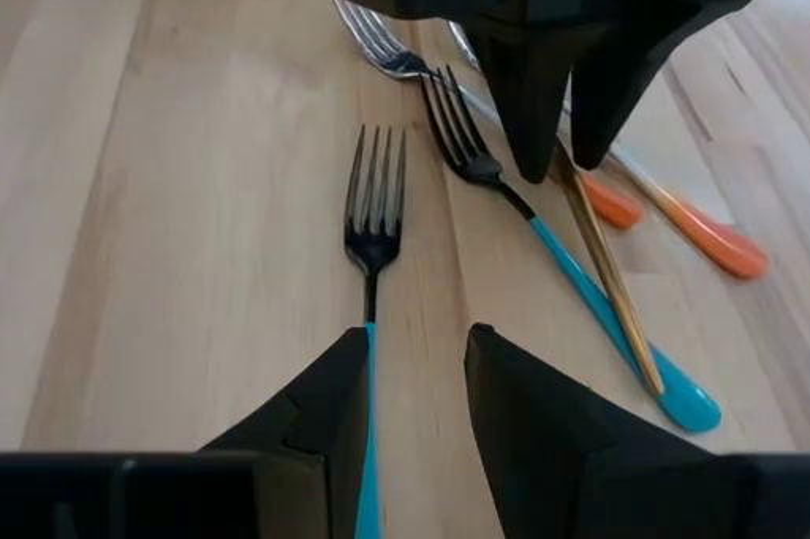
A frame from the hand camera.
Prompt: Distance between end-effector fingertips and the teal-handled fork at x=370, y=229? Give it in cm.
Response: About 9.5 cm.

